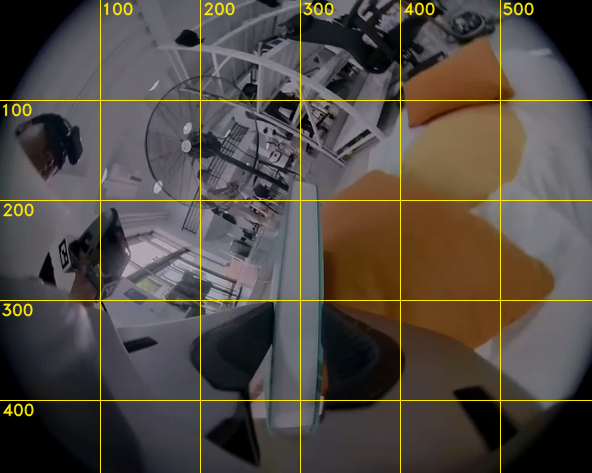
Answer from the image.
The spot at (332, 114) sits 1.62 metres from the camera.
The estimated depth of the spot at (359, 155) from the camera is 1.19 metres.
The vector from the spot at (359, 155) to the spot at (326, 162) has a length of 0.36 metres.
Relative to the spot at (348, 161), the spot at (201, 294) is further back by 1.19 metres.
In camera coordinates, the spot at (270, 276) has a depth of 1.38 metres.
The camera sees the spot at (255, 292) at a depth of 1.39 metres.
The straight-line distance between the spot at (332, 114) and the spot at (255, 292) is 2.54 metres.
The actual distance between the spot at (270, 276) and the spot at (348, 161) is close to 1.48 metres.
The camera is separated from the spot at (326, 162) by 1.40 metres.
